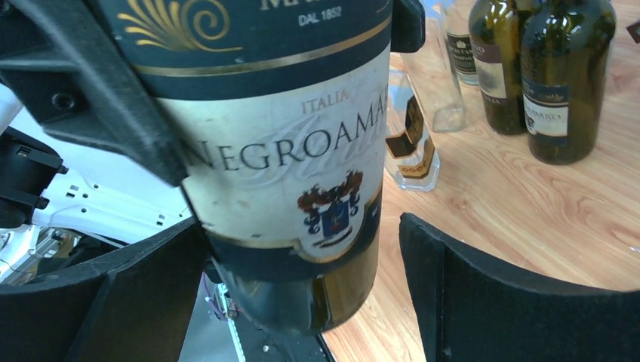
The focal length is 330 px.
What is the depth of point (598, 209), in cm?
37.7
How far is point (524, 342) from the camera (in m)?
0.061
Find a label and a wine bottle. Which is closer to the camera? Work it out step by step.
Label: at (490, 69), depth: about 39.5 cm
Wine bottle: at (263, 71), depth: about 7.1 cm
Depths: 7.1 < 39.5
Closer to the camera: wine bottle
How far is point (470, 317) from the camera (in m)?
0.080
